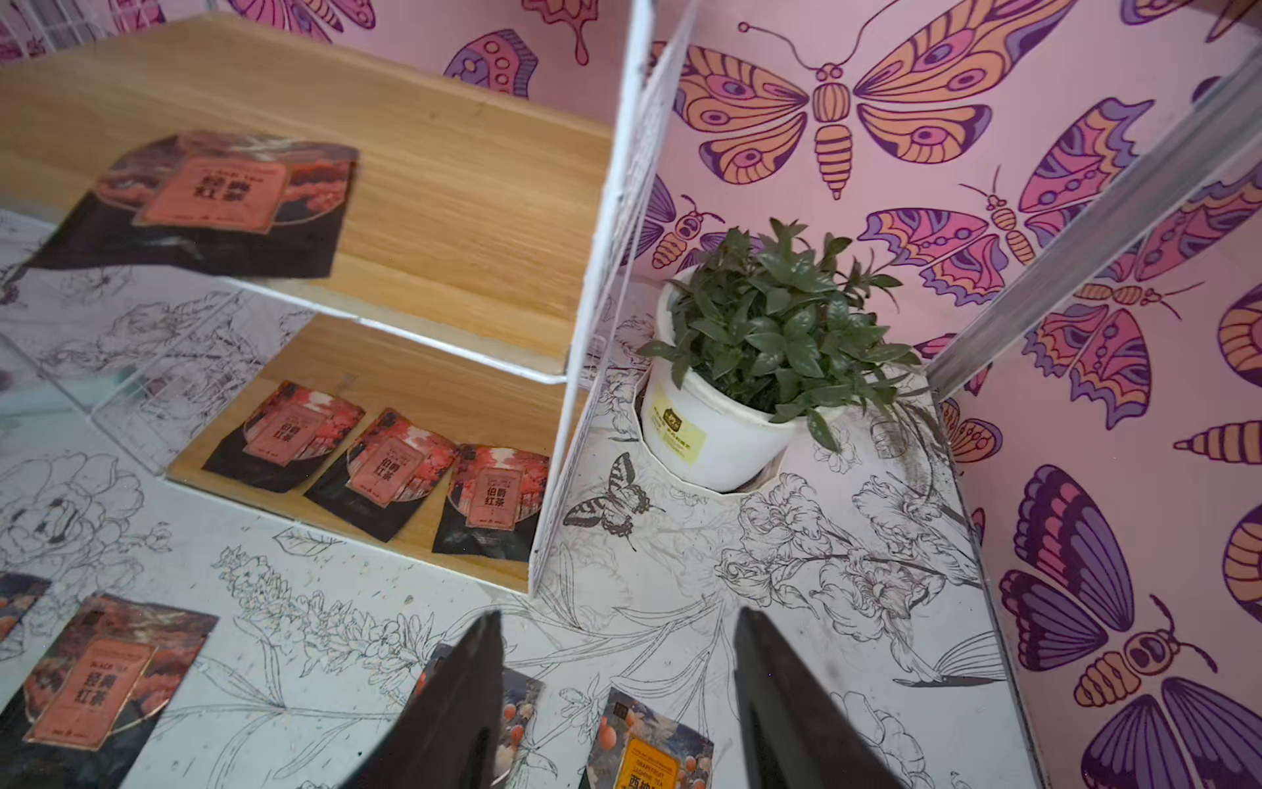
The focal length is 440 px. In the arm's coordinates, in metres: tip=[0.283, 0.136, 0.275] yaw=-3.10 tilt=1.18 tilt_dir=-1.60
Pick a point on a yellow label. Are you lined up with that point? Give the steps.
Yellow label: pixel (681, 434)
Spot straight below the gripper: (551, 748)
Error right in the picture ≈ 0.083 m
Error up in the picture ≈ 0.194 m
Picture right, in the arm's axes = (cos(yaw), sin(yaw)) = (cos(-3.10), sin(-3.10)) = (-0.999, -0.042)
Picture up, in the arm's axes = (-sin(yaw), cos(yaw)) = (0.042, -0.999)
Move = error right × picture right + error up × picture up = 0.083 × (-0.999, -0.042) + 0.194 × (0.042, -0.999) = (-0.075, -0.197) m
Goal = tip + move = (0.283, 0.136) + (-0.075, -0.197) = (0.208, -0.061) m
Distance to move = √((-0.075)² + (-0.197)²) = 0.211 m
Lined up (within 0.02 m)? 0.211 ≥ 0.02, so no
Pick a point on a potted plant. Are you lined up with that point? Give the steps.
Potted plant: pixel (769, 352)
Spot straight below the gripper: (551, 748)
Error right in the picture ≈ 0.103 m
Error up in the picture ≈ 0.170 m
Picture right, in the arm's axes = (cos(yaw), sin(yaw)) = (cos(-3.10), sin(-3.10)) = (-0.999, -0.042)
Picture up, in the arm's axes = (-sin(yaw), cos(yaw)) = (0.042, -0.999)
Move = error right × picture right + error up × picture up = 0.103 × (-0.999, -0.042) + 0.170 × (0.042, -0.999) = (-0.096, -0.174) m
Goal = tip + move = (0.283, 0.136) + (-0.096, -0.174) = (0.187, -0.038) m
Distance to move = √((-0.096)² + (-0.174)²) = 0.199 m
Lined up (within 0.02 m)? 0.199 ≥ 0.02, so no
